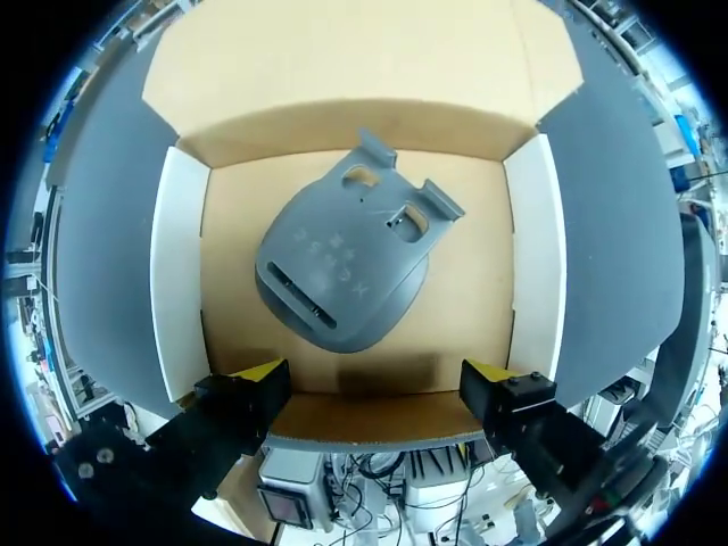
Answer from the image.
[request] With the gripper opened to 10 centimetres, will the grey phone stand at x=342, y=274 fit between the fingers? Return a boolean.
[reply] True
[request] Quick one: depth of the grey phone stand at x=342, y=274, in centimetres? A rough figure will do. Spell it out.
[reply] Ten centimetres
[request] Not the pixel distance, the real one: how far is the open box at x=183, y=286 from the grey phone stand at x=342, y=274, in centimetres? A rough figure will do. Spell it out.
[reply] Ten centimetres
